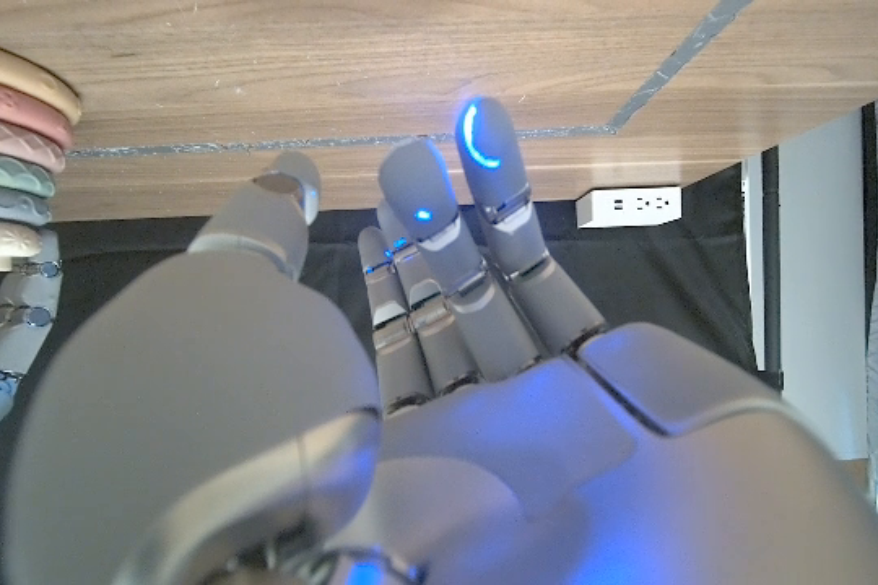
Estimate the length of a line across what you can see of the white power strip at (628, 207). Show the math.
Real size ≈ 15.2 cm
Edge pixels: (578, 209), (680, 205)
Size in pixels = √((680 - 578)² + (209 - 205)²) = 102 px
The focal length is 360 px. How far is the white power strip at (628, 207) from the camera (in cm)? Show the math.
Depth = focal length × real size / size in pixels = 360 × 15.2 / 102 = 53.6 cm
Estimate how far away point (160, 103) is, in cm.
27.3
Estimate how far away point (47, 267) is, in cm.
25.6
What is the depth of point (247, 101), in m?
0.276
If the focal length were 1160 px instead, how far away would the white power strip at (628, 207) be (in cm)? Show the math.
Depth = focal length × real size / size in pixels = 1160 × 15.2 / 102 = 172.9 cm
